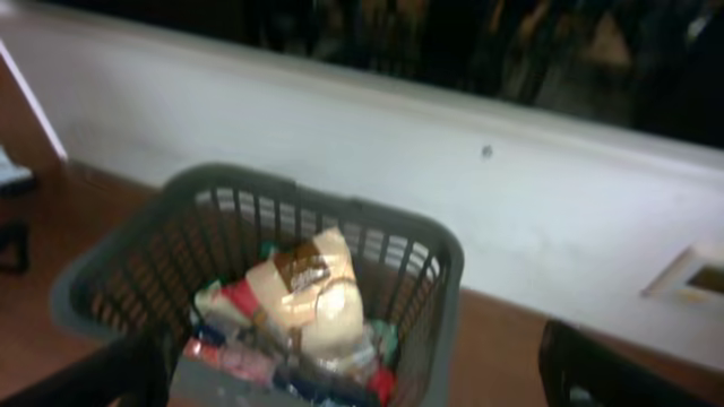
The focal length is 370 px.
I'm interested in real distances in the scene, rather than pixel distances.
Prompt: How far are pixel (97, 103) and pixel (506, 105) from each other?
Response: From pixel (97, 103) to pixel (506, 105) it is 864 millimeters.

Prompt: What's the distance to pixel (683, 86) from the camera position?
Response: Pixel (683, 86) appears at a camera distance of 478 millimeters.

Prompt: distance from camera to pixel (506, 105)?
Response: In this image, the depth of pixel (506, 105) is roughly 550 millimeters.

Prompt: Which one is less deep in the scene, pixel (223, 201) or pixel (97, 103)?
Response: Looking at pixel (223, 201) and pixel (97, 103), what sits nearer the lens is pixel (223, 201).

